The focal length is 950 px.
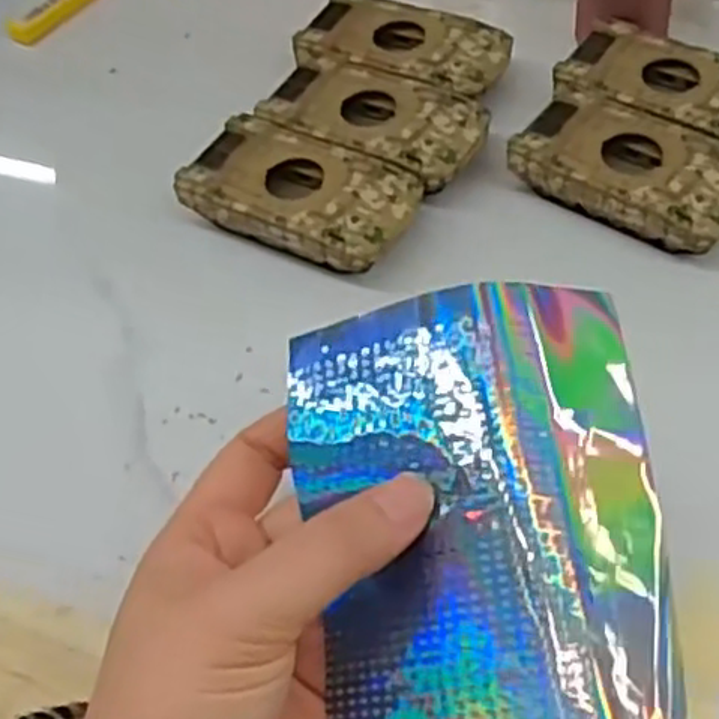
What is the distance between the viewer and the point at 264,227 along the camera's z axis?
0.38 meters

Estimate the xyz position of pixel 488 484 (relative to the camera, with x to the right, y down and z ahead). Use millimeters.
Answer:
(33, 32, 243)

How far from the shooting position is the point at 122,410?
36.0cm

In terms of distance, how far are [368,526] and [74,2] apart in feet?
1.31

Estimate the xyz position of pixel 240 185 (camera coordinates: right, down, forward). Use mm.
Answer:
(-48, -71, 389)

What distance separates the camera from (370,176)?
1.258 ft

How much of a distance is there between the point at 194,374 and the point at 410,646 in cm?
15.9

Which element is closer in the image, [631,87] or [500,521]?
[500,521]

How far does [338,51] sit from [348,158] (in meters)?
0.07

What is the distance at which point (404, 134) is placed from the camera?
39.6 cm

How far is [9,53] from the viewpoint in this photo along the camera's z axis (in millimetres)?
510

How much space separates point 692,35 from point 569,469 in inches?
11.64

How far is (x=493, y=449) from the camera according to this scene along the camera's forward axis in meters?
0.25

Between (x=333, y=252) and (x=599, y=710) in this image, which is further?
(x=333, y=252)

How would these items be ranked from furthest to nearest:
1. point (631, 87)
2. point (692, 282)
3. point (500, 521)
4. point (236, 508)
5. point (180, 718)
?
1. point (631, 87)
2. point (692, 282)
3. point (236, 508)
4. point (500, 521)
5. point (180, 718)

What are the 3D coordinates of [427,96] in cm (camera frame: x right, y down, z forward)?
(3.0, -11.5, 40.9)

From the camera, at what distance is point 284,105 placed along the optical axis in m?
0.41

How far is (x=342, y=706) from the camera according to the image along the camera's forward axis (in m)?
0.25

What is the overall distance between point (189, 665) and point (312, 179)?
0.752 feet

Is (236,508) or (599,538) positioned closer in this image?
(599,538)

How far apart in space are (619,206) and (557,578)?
0.18 m

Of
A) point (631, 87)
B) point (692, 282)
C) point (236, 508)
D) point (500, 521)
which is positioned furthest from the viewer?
point (631, 87)

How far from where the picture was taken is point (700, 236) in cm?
35.0
